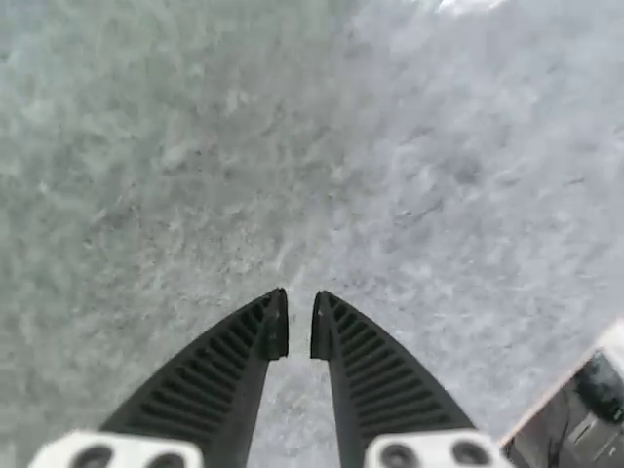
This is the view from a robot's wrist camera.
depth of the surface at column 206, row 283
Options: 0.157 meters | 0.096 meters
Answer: 0.157 meters
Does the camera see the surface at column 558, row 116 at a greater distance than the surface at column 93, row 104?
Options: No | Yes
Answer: Yes
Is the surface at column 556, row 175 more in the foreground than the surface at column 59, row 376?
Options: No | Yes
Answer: No
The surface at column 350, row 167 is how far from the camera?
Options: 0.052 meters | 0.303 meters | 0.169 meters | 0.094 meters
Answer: 0.169 meters
